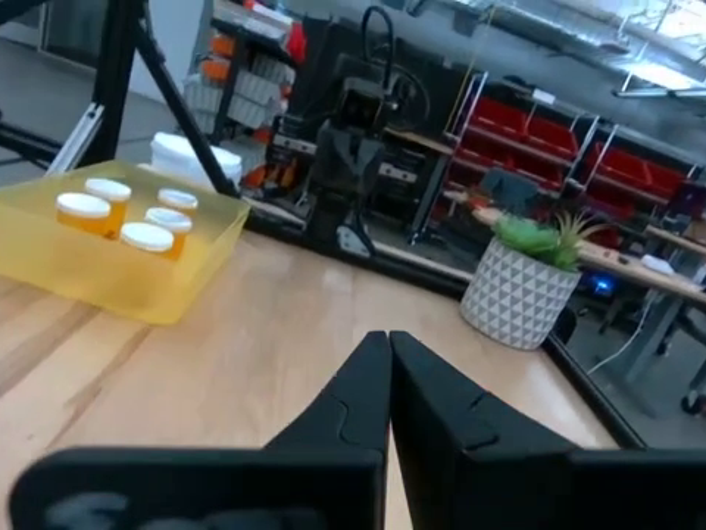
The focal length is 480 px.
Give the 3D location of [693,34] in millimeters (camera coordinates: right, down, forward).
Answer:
(3030, -2049, 4309)

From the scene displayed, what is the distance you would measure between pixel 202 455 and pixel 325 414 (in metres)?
0.034

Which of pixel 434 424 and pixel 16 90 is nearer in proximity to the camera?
pixel 434 424

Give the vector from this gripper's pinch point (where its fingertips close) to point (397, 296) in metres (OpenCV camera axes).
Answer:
(0.058, 0.027, 0.591)

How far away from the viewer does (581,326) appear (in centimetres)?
372.4

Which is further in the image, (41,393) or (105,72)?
(105,72)

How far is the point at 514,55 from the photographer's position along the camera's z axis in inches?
177.43

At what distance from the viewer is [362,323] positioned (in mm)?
574

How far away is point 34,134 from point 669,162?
5224 millimetres

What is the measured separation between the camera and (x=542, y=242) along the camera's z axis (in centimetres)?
64.8

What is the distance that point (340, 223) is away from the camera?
0.757 meters

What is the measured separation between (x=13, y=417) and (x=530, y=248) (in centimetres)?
58.8

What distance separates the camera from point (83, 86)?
456.2cm

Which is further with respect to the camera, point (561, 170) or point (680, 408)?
point (561, 170)

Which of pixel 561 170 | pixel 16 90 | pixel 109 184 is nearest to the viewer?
pixel 109 184

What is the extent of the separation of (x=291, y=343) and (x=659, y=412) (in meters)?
3.153

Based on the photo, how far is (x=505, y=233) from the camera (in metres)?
0.662

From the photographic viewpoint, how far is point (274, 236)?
0.748m

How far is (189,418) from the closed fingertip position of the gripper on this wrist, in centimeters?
26.4

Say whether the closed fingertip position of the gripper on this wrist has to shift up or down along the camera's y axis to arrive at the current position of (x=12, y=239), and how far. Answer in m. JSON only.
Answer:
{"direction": "up", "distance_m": 0.040}

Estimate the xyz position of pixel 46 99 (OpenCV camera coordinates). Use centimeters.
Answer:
(-237.3, -128.0, 359.8)

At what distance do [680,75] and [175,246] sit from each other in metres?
5.384

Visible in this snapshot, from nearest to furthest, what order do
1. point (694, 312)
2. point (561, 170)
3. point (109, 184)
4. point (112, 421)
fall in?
point (112, 421) < point (109, 184) < point (694, 312) < point (561, 170)

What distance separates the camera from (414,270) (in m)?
0.791

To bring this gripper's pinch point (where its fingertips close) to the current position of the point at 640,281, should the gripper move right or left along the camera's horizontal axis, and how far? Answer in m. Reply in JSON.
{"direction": "right", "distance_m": 1.478}

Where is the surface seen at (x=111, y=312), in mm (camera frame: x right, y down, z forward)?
(-212, 42, 410)

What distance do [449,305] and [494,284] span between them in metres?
0.103
